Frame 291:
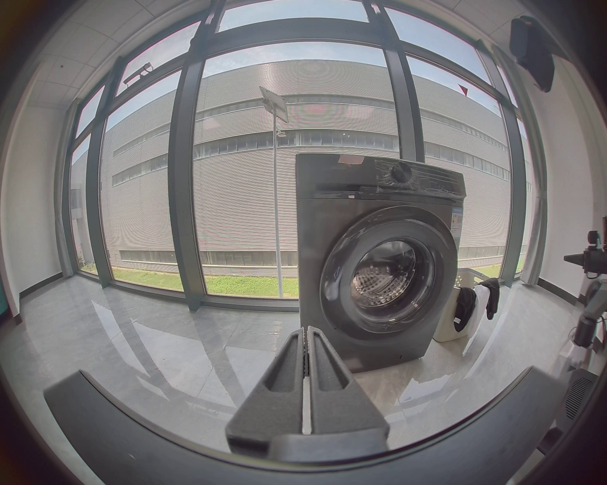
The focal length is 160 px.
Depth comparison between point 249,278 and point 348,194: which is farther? point 249,278
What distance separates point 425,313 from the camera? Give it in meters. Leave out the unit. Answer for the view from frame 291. 0.493
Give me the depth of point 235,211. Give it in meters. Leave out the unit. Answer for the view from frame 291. 1.011
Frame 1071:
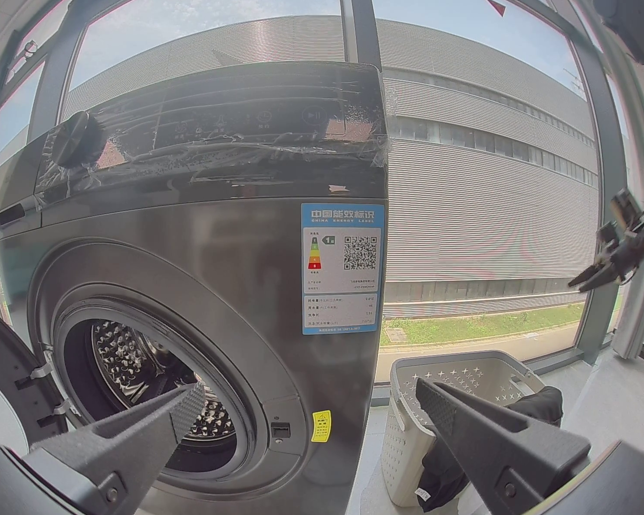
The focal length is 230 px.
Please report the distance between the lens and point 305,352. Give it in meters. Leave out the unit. 0.191
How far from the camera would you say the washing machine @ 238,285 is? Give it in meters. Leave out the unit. 0.176
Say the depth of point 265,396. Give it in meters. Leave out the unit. 0.198
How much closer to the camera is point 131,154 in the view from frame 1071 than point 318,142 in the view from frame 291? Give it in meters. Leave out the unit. 0.760
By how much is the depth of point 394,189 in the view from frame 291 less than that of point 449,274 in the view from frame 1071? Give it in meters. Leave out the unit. 0.553
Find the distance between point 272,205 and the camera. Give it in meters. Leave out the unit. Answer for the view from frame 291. 0.996
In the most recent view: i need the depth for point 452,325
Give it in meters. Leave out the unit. 1.008
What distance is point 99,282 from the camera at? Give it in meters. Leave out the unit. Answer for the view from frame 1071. 0.164
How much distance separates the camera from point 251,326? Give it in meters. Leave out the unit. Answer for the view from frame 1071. 0.183
